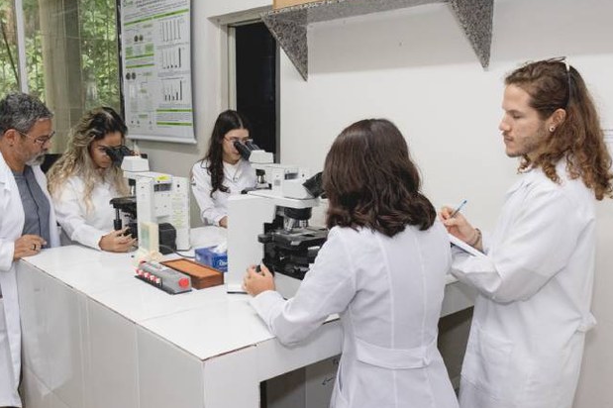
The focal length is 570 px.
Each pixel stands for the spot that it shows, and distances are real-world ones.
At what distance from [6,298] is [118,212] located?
0.53m

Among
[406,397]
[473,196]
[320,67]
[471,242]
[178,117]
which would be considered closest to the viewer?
[406,397]

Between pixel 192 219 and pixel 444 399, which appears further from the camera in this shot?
pixel 192 219

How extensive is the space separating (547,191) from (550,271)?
19cm

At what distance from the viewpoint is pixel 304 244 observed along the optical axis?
1.63 metres

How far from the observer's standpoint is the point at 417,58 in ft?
7.56

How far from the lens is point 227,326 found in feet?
4.68

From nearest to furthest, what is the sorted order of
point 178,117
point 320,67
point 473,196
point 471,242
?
point 471,242 < point 473,196 < point 320,67 < point 178,117

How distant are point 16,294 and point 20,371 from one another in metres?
0.29

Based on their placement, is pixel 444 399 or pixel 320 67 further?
pixel 320 67

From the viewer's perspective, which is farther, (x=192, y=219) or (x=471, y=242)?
(x=192, y=219)

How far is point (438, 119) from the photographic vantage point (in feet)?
7.38

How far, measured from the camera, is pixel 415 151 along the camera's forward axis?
2356 mm

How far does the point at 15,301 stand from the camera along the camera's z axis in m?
2.04

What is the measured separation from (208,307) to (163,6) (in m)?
2.65

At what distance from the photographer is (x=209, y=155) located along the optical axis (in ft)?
10.1

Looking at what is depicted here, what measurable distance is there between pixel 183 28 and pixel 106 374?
2498 millimetres

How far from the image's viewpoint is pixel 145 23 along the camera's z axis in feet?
12.5

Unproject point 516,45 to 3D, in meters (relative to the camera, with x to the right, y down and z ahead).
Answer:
(0.72, -0.55, 2.01)

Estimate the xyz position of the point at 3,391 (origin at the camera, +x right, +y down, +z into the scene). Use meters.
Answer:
(-1.11, 0.69, 2.04)

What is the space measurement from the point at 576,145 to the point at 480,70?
751 millimetres

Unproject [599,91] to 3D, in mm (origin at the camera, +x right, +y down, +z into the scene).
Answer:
(908, -348, 1808)

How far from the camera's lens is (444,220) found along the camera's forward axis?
69.2 inches
